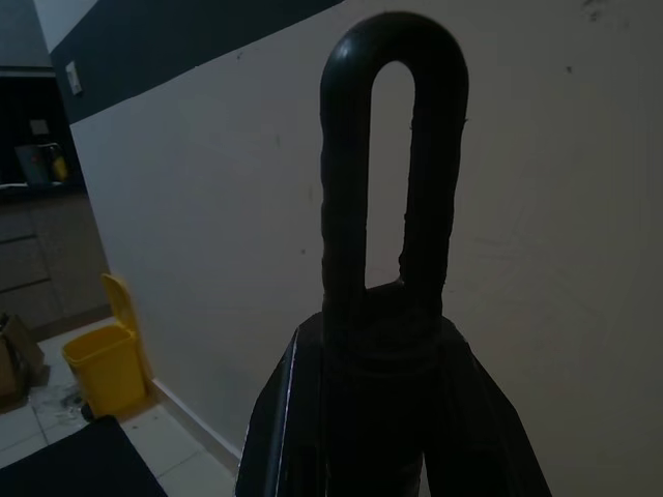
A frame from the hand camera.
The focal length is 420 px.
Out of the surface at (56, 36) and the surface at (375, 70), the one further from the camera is the surface at (56, 36).
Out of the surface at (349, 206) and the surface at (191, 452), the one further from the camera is the surface at (191, 452).
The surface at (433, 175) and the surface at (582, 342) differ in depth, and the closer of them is the surface at (433, 175).
